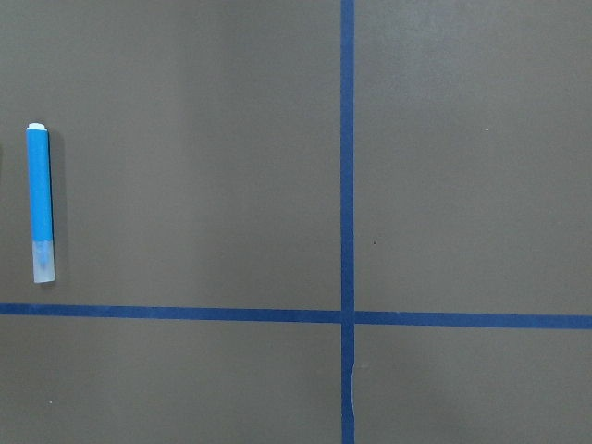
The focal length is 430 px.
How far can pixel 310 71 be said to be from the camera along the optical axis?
13.10 inches

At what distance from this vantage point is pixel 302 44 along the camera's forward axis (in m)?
0.33

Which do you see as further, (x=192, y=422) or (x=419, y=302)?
(x=192, y=422)

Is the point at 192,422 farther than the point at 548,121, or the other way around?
the point at 192,422

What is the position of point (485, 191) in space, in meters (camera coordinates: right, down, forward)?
(0.140, -0.021, 0.315)

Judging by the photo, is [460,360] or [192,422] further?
[192,422]

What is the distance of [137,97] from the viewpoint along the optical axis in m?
0.35

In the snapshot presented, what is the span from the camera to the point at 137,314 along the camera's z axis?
0.36 m

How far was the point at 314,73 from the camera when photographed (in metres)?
0.33

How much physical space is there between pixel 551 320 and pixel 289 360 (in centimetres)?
19.7

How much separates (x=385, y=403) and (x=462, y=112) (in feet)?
0.75

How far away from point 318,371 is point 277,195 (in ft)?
0.47

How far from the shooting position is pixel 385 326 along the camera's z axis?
32.8cm

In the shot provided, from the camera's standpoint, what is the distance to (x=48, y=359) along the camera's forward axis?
0.37 metres

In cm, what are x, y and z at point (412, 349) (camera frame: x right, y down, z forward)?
(8.8, 9.8, 32.5)

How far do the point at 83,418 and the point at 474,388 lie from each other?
32.4cm

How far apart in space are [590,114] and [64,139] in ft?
1.36

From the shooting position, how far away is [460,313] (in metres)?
0.32

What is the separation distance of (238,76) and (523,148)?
223 mm

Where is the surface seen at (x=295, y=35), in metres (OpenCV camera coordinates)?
(-0.001, -0.145, 0.334)

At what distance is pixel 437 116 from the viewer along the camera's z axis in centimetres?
31.9
